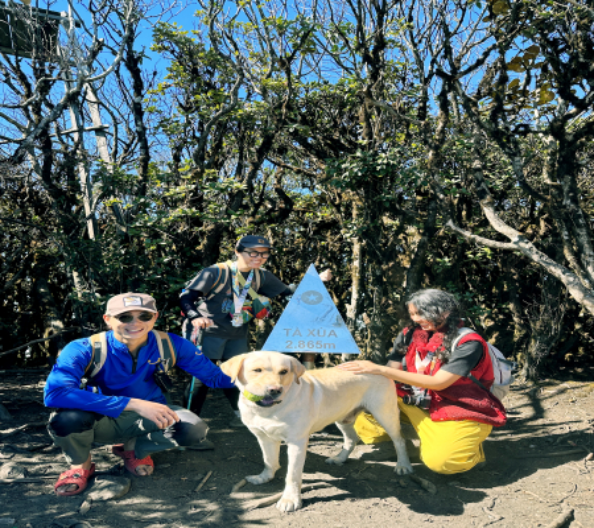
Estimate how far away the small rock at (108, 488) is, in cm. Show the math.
Endpoints: (89, 489), (129, 489)
Actual size ≈ 26.9 cm
Apparent size = 129 - 89 = 40 px
Focal length ≈ 480 px
Depth = focal length × actual size / apparent size = 480 × 26.9 / 40 = 322.8 cm
